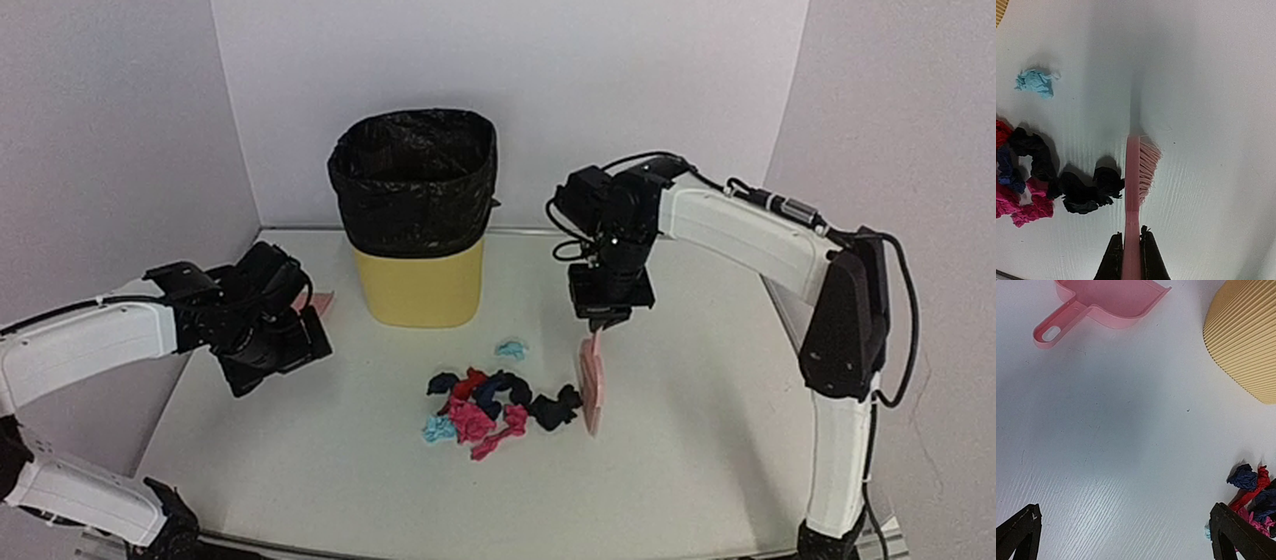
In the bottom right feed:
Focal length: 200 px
Query: left/right distance from the fingertips to the scraps near <1259, 499>
Answer in a sentence.
Result: I'd say 21.9 cm to the right.
Query: left/right distance from the fingertips to the dustpan near <1108, 301>
Answer in a sentence.
Result: I'd say 2.4 cm to the left.
Query: left/right distance from the fingertips to the bin near <1262, 338>
Answer in a sentence.
Result: I'd say 14.9 cm to the right.
Query: Estimate the vertical offset, in the gripper's frame, from the end-effector axis to the dustpan near <1108, 301>. Answer in a sentence.
Result: Nudge it 12.7 cm up.
Query: What's the remaining forward stroke to the bin near <1262, 338>? Tell me briefly.
Result: Looks like 12.8 cm.
Query: What advance is still needed to bring the fingertips level with the scraps near <1259, 499>? Tell me briefly.
Result: Approximately 11.1 cm.
